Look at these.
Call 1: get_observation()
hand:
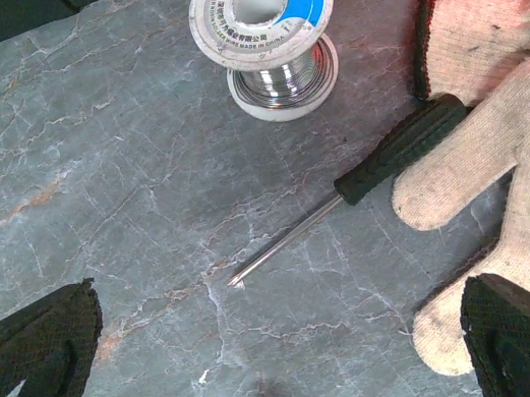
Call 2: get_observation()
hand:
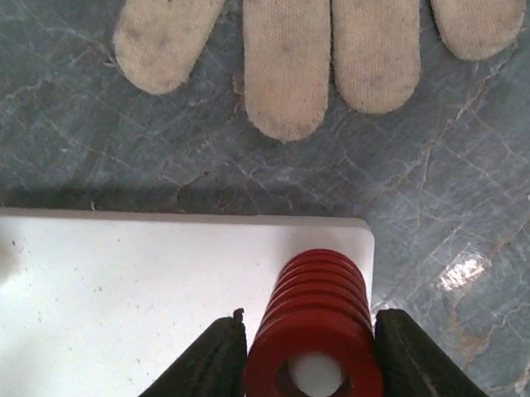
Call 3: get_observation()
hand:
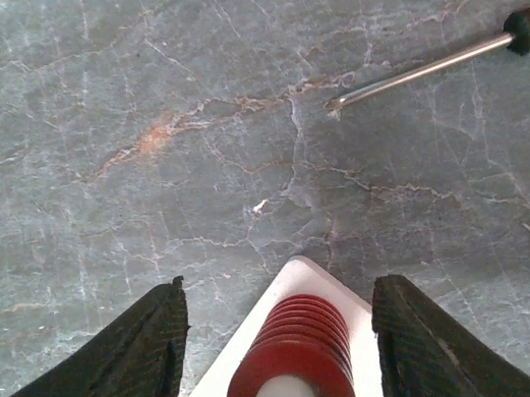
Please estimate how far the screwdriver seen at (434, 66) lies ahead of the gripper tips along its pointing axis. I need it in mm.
81 millimeters
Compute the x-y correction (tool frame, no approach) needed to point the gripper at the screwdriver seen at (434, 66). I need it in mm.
61 millimeters right and 38 millimeters up
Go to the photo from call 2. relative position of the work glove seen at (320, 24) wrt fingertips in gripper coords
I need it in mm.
6 millimeters right, 64 millimeters up and 79 millimeters forward
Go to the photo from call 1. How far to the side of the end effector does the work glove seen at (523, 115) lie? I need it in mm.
114 millimeters right
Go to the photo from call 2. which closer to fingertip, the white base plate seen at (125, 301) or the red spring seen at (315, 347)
the red spring
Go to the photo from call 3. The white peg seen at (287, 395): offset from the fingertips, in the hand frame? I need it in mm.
4 millimeters right, 9 millimeters down and 18 millimeters back
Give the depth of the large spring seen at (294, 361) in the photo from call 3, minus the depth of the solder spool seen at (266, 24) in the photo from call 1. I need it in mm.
-82 millimeters
